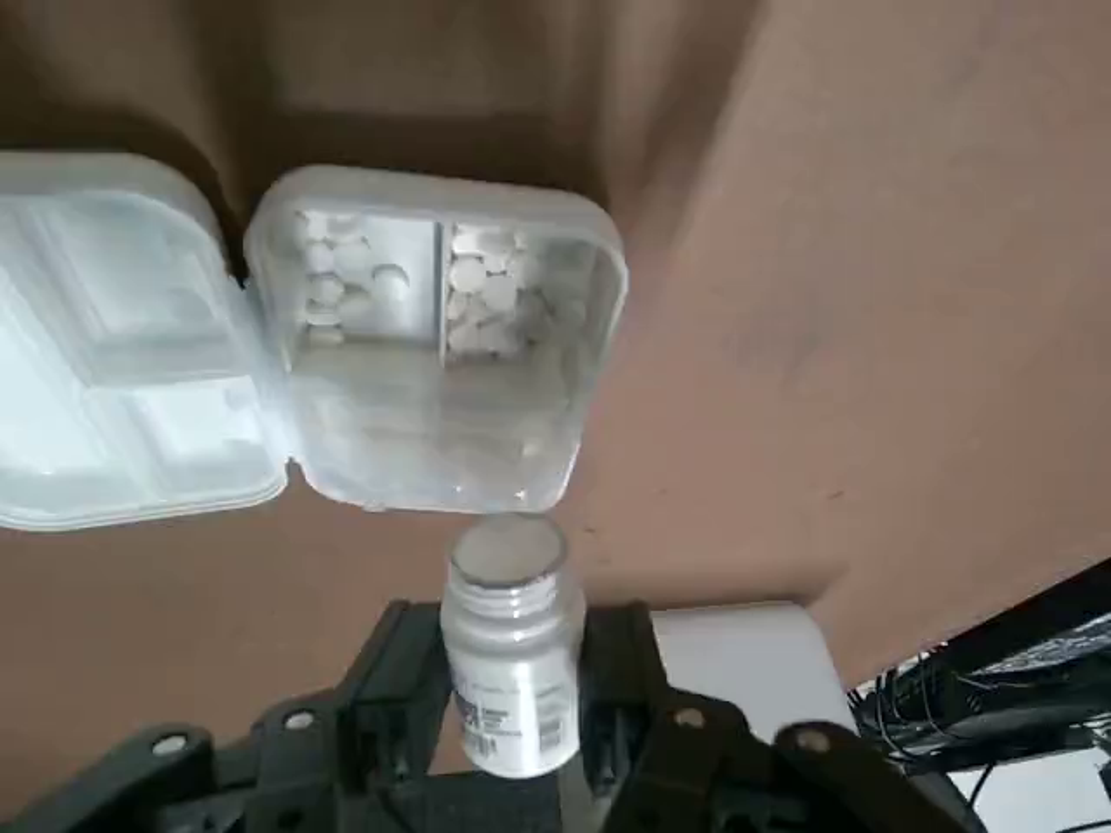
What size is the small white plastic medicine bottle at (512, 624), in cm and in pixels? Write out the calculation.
Actual size ≈ 5.5 cm
Opposite edges: (512, 514), (512, 776)
Apparent size = 776 - 514 = 262 px
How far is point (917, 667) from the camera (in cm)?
60.7
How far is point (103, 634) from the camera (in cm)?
30.7
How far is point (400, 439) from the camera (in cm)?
17.9
